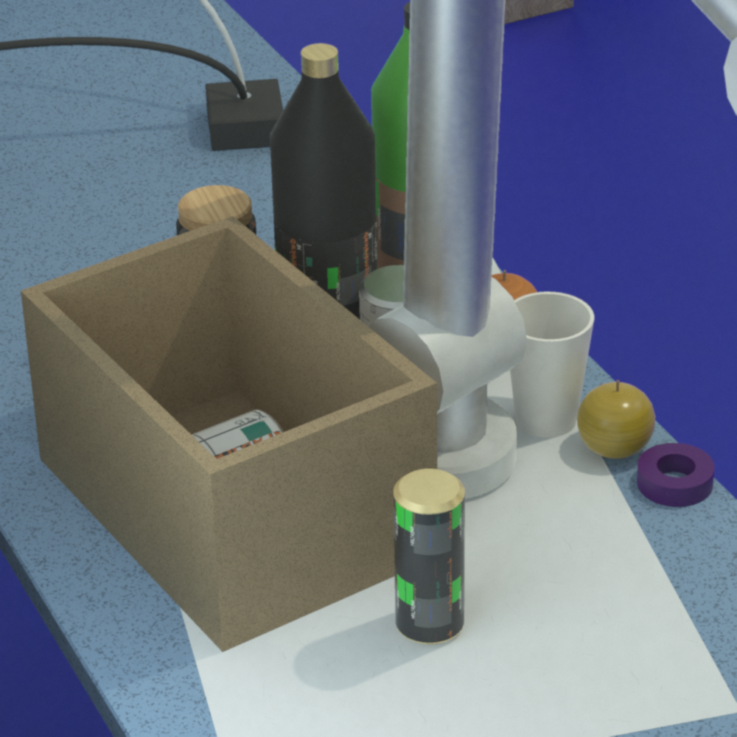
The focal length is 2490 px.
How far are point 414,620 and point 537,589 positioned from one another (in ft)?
0.39

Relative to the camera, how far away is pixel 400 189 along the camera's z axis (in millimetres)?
2154

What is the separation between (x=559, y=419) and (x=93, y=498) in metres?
0.40

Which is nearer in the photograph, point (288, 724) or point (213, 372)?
point (288, 724)

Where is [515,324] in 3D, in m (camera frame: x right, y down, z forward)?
(0.119, -0.035, 2.011)

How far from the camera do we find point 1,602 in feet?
9.80

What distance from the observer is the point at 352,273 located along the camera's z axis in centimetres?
211.2

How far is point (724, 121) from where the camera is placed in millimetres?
3922

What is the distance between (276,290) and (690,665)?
461 mm

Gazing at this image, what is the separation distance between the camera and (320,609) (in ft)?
6.35

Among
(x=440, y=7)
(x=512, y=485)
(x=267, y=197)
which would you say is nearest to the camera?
(x=440, y=7)

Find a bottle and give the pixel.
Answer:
[325,181]

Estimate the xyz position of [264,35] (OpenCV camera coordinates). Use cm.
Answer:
(-17.5, -56.3, 419.7)

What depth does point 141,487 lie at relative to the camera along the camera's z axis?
192.6 centimetres

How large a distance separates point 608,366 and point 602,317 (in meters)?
0.12

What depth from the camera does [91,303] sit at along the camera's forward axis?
6.684 feet

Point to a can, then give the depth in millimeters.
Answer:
(429, 556), 1845 millimeters

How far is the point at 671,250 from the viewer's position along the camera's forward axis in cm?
361.2

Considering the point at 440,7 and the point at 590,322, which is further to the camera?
the point at 590,322
